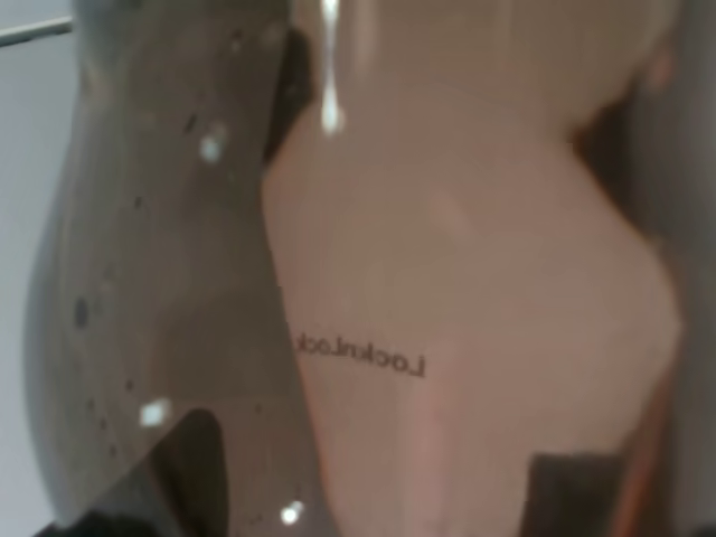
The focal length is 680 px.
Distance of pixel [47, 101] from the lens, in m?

About 0.360 meters from the camera.

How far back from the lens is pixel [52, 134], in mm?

362 millimeters, roughly.

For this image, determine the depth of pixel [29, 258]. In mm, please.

Around 355 millimeters.

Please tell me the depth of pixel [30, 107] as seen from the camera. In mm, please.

357 millimeters.

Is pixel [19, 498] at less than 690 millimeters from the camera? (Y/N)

Y.

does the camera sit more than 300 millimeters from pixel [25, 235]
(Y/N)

Y.

